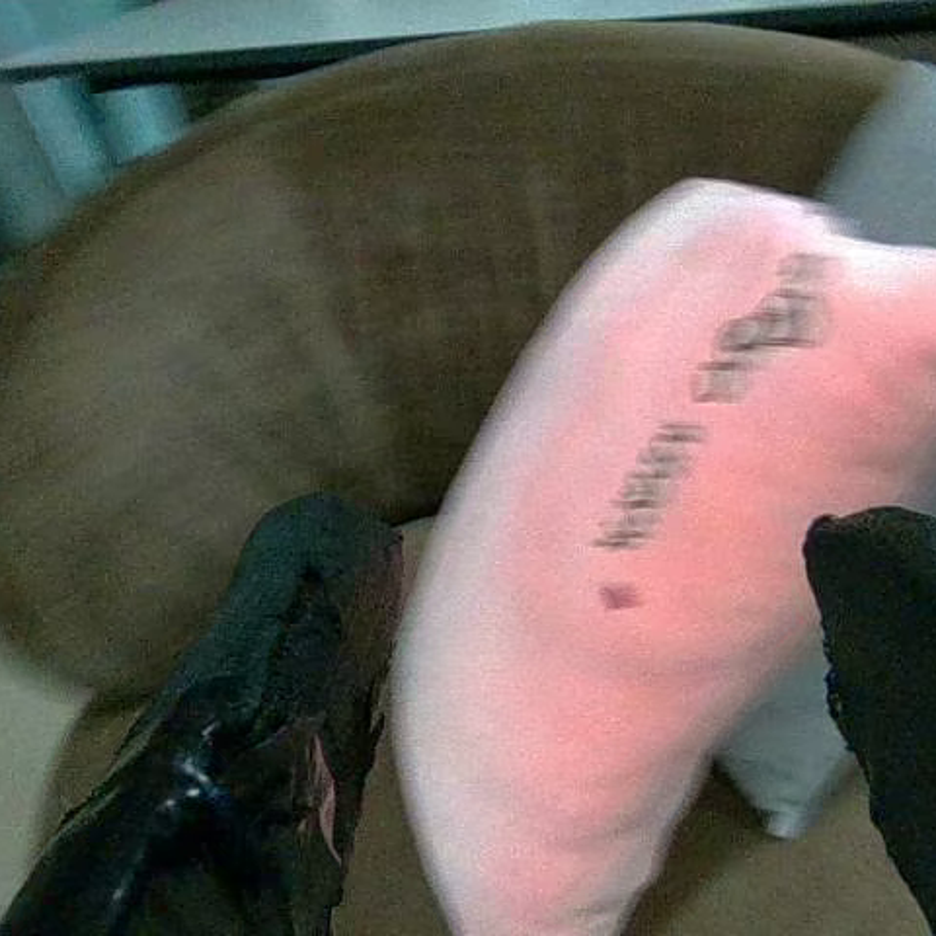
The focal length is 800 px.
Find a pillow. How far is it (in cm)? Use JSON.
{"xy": [747, 371], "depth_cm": 32.0}
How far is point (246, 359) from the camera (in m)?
0.591
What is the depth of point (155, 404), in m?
0.546
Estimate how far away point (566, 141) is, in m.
0.633
